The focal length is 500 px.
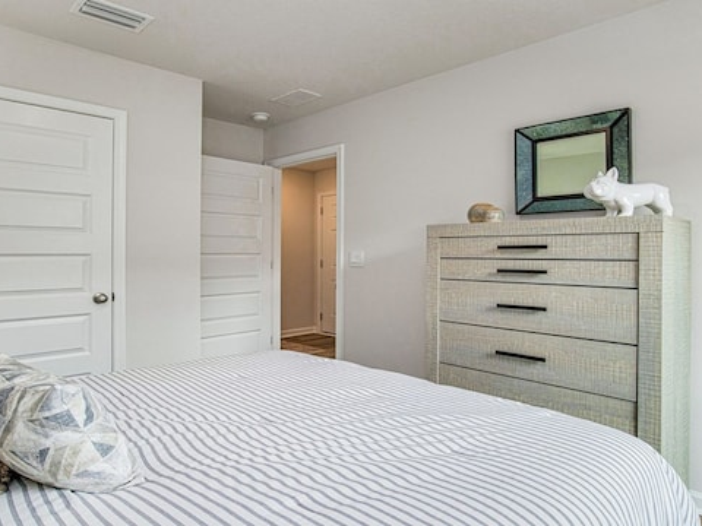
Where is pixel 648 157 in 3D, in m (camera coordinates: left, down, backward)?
(-1.44, -0.51, -2.45)

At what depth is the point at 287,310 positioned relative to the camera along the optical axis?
6.79 m

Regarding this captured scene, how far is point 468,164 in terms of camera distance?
316 cm

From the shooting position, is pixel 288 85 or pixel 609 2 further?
pixel 288 85

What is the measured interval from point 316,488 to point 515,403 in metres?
0.89

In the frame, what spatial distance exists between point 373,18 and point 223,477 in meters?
2.29

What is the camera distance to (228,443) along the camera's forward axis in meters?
1.21

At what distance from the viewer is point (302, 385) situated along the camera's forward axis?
177 centimetres

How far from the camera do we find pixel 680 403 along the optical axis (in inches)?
86.6

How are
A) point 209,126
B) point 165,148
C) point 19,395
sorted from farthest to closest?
point 209,126 → point 165,148 → point 19,395

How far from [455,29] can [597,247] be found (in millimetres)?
1385

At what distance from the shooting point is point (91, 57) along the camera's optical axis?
2913mm

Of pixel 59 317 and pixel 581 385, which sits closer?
pixel 581 385

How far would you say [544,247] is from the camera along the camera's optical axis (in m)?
2.28

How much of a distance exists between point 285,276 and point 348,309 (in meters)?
3.01

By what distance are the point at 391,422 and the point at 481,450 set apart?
271mm

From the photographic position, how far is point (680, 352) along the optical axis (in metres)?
2.20

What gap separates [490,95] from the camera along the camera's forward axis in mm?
3059

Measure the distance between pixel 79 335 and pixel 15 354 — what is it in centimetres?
33

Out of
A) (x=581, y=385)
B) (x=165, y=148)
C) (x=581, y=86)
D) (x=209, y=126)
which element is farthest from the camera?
(x=209, y=126)

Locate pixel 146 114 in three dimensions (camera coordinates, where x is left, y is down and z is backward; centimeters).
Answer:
(131, -95, -315)

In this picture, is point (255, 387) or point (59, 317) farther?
point (59, 317)

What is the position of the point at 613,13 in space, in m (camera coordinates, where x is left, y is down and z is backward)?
(-1.30, -1.23, -2.50)
